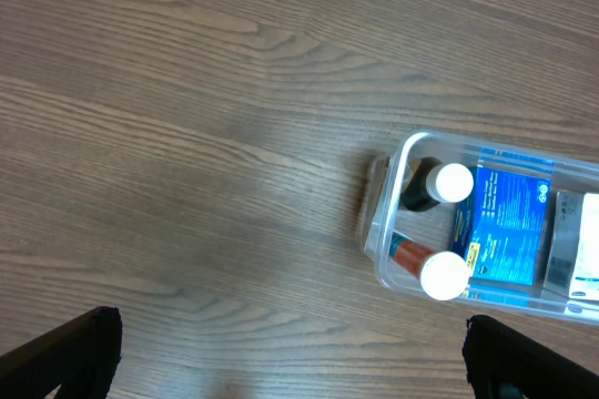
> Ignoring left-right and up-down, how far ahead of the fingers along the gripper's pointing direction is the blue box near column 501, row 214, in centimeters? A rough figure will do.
24
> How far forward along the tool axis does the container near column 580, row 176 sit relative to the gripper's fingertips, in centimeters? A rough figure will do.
22
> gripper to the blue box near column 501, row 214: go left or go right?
right
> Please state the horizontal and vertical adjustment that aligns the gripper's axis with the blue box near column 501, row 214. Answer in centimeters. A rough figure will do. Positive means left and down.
(-21, 10)
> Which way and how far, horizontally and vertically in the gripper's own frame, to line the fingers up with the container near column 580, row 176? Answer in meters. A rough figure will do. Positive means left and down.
(-0.26, 0.05)
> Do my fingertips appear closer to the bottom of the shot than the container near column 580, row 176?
yes
